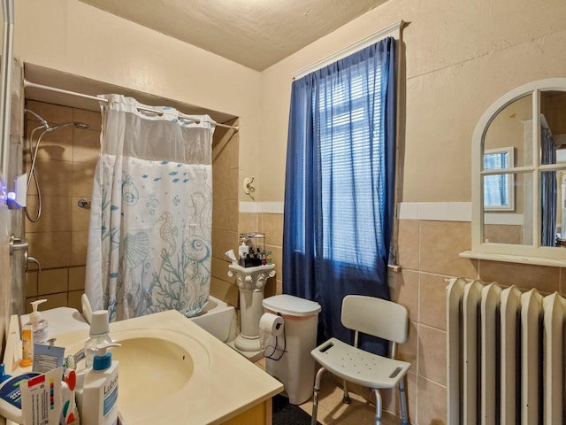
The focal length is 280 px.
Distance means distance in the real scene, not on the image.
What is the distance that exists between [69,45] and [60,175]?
1.04m

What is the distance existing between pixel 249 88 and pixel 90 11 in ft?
3.75

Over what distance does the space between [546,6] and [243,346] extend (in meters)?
2.48

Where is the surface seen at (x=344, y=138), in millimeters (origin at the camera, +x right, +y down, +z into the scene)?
(376, -452, 1721)

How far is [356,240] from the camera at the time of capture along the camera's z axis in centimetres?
165

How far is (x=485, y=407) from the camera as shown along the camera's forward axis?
1100 mm

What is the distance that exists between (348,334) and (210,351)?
3.53ft

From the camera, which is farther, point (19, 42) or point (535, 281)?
point (19, 42)

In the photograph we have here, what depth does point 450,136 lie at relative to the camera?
4.48 ft

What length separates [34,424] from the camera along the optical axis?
0.38 metres

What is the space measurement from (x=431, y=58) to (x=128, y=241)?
6.66 feet

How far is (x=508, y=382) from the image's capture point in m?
1.05

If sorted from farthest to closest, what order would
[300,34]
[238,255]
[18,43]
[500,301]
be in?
[238,255]
[300,34]
[18,43]
[500,301]

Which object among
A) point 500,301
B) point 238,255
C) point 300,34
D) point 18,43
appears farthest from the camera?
point 238,255

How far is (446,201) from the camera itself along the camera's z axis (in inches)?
54.1

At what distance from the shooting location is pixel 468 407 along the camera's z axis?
1146 mm

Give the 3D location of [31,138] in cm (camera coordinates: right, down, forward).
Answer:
(-182, -53, 203)

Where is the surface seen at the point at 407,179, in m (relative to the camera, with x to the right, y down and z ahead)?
(0.67, -0.18, 1.52)

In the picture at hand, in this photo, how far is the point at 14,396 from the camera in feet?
1.31

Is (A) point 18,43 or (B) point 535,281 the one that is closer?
(B) point 535,281

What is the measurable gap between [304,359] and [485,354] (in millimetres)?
948

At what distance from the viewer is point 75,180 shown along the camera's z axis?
7.42 feet
